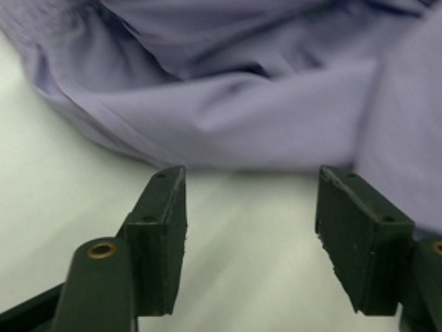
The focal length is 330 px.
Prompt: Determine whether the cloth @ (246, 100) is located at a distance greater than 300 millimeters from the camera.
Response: No.

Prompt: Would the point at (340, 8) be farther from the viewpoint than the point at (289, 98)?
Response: Yes.

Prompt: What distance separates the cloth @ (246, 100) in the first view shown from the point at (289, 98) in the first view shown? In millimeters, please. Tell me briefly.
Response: Just about 17 millimeters.

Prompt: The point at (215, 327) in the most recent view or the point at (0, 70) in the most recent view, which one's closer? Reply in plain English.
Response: Looks like the point at (215, 327) in the most recent view.

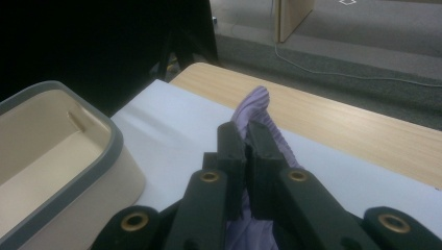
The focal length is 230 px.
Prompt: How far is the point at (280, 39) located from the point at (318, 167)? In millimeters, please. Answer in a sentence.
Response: It comes to 1558 millimeters.

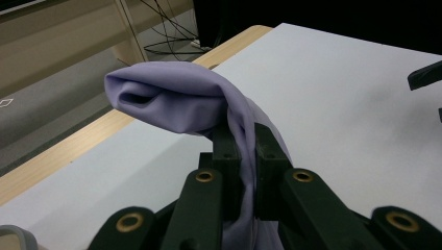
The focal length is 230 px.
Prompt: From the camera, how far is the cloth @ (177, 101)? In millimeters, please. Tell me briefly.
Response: Close to 112 millimeters.

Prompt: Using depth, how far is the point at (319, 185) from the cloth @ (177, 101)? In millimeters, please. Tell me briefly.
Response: Around 74 millimeters.

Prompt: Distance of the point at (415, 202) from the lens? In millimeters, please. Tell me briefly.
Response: Around 255 millimeters.

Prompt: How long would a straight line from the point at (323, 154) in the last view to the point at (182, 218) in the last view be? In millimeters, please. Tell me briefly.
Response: Close to 304 millimeters.

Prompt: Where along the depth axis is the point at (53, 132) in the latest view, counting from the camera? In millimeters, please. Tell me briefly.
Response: 1503 millimeters or so.

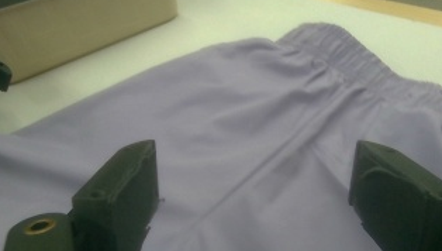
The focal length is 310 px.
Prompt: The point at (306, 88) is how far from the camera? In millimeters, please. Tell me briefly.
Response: Approximately 278 millimeters.

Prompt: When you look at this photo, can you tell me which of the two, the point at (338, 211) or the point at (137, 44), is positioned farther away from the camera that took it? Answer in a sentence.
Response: The point at (137, 44) is deeper.

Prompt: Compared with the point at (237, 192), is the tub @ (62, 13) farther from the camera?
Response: Yes.

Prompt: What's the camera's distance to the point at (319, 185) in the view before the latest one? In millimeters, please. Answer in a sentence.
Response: It's about 67 millimeters away.

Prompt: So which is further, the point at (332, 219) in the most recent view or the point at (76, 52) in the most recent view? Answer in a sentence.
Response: It would be the point at (76, 52) in the most recent view.

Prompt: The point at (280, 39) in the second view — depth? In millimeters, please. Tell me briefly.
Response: 1621 millimeters.

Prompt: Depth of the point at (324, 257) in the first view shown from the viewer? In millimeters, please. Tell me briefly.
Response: Depth: 148 millimeters.

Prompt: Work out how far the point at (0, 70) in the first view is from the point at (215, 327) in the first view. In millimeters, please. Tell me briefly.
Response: Looks like 173 millimeters.

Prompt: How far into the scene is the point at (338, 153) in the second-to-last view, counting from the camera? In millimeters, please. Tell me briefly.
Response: Depth: 314 millimeters.

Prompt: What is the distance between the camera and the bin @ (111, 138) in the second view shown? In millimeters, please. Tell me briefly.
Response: Roughly 201 millimeters from the viewpoint.

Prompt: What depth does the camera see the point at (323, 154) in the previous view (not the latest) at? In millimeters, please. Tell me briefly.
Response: Approximately 317 millimeters.

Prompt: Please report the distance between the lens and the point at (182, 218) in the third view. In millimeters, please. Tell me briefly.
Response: Approximately 55 millimeters.

